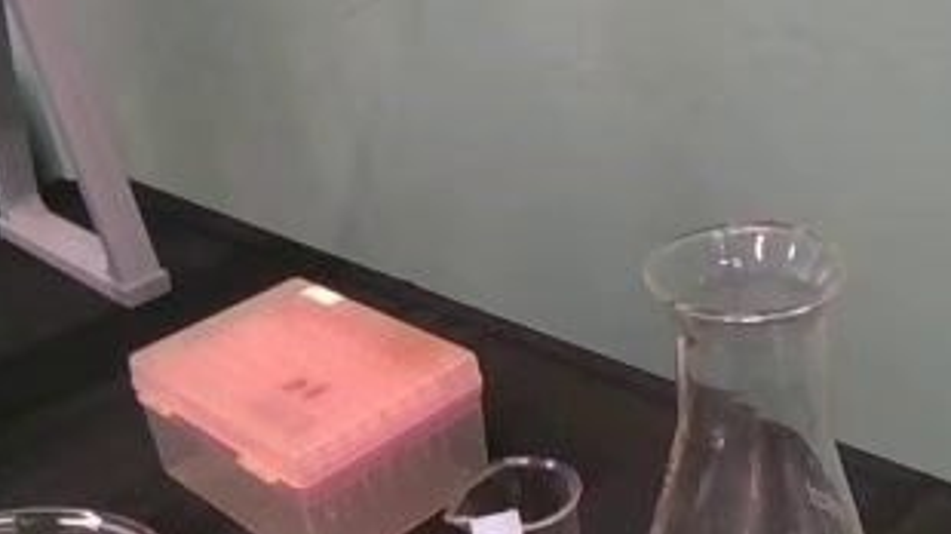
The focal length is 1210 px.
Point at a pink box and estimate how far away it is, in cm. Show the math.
Position in the image: (320, 418)
Edges: (234, 516), (376, 313)
Size in pixels = √((376 − 234)² + (516 − 313)²) = 248 px
Real size ≈ 9.3 cm
Depth = focal length × real size ÷ size in pixels = 1210 × 9.3 ÷ 248 = 45.4 cm
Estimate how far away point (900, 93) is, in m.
0.687
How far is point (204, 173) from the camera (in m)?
1.348
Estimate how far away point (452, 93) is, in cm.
97.6
